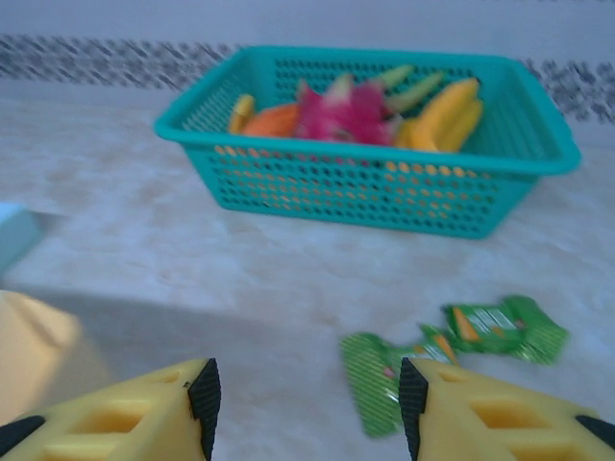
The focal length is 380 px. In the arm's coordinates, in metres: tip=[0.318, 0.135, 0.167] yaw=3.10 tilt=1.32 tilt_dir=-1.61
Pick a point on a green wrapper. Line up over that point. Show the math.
Green wrapper: at (515, 328)
Where the gripper would land: below the picture
Offset right in the picture ≈ 0.143 m
Offset up in the picture ≈ 0.110 m
Picture right, in the arm's axes = (cos(yaw), sin(yaw)) = (cos(3.10), sin(3.10)) = (-0.999, 0.042)
Picture up, in the arm's axes = (-sin(yaw), cos(yaw)) = (-0.042, -0.999)
Move = offset right · picture right + offset up · picture up = 0.143 · (-0.999, 0.042) + 0.110 · (-0.042, -0.999) = (-0.147, -0.104) m
Target = tip + move = (0.318, 0.135) + (-0.147, -0.104) = (0.171, 0.031) m
Distance to move = √((-0.147)² + (-0.104)²) = 0.180 m
Lined up before moving (within 0.02 m)? 0.180 ≥ 0.02, so no
